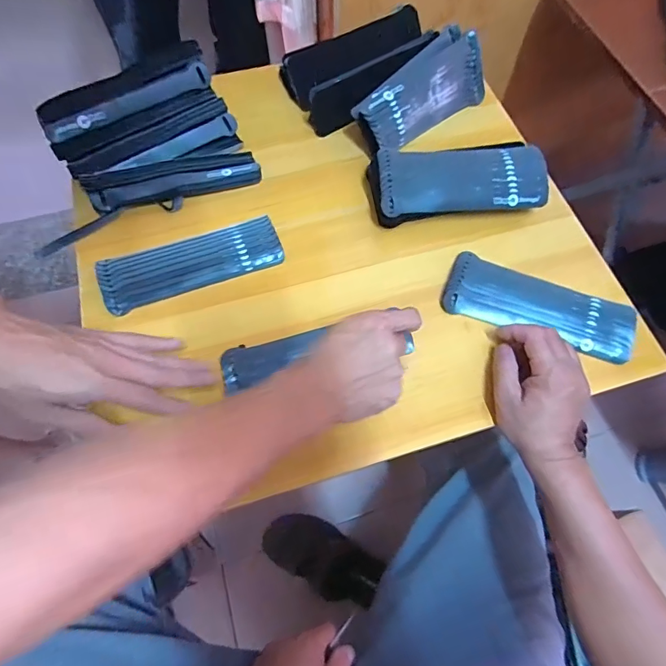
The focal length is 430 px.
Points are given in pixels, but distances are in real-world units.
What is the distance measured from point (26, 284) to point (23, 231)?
0.17 m

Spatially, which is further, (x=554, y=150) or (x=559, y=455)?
(x=554, y=150)

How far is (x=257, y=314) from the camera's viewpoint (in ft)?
1.69

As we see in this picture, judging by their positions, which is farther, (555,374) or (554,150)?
(554,150)

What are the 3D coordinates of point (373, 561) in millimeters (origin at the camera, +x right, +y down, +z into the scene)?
(74, 419, 794)

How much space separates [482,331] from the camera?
48.2 cm

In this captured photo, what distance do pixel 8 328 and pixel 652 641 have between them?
0.54 meters

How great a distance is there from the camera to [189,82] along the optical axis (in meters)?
0.53

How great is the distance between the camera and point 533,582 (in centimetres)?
49.1

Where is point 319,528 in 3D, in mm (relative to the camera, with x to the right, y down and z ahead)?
(-25, 367, 814)

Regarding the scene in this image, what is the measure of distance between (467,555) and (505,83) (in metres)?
0.88

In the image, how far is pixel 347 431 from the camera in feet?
1.58

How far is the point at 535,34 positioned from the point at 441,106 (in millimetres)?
377

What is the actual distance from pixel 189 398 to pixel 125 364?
0.279 ft

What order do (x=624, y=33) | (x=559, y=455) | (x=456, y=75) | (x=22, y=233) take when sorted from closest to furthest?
(x=559, y=455), (x=456, y=75), (x=624, y=33), (x=22, y=233)

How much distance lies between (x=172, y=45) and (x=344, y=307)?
661mm

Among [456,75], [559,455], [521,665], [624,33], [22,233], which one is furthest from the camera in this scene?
[22,233]

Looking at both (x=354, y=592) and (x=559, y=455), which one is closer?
(x=559, y=455)

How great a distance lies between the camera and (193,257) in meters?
0.50

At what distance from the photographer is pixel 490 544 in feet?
1.66

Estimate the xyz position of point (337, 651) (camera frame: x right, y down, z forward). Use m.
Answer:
(0.005, 0.337, 0.459)

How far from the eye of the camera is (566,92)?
786 millimetres

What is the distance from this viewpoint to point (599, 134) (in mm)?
761
